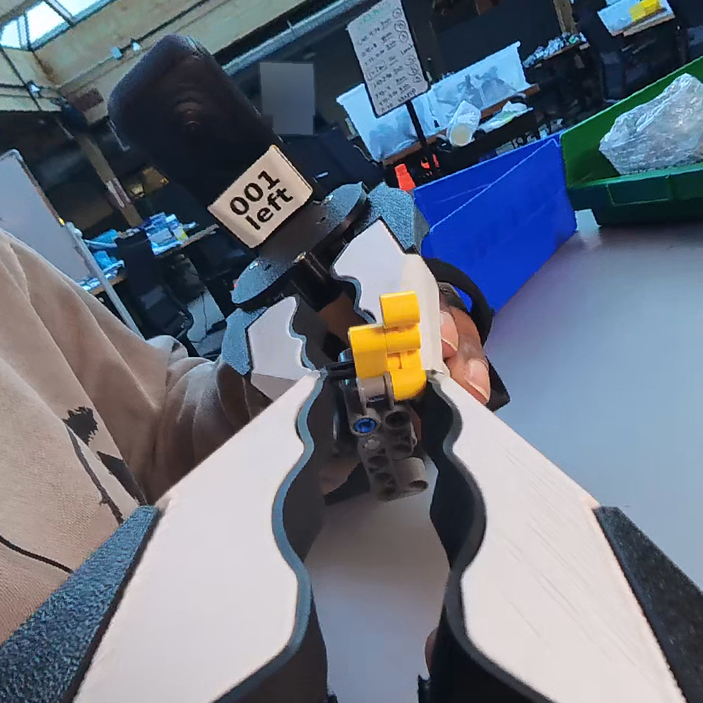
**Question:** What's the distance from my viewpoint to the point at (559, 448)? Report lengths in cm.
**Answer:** Somewhere near 32.0 cm.

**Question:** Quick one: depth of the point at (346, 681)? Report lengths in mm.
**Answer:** About 234 mm.

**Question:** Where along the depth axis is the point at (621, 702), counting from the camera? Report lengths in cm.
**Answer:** Depth: 5.9 cm.

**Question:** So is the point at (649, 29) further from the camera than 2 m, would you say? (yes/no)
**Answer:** yes

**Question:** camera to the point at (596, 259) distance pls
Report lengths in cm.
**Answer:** 57.7 cm from the camera.

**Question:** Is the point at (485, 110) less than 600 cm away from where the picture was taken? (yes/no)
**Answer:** yes

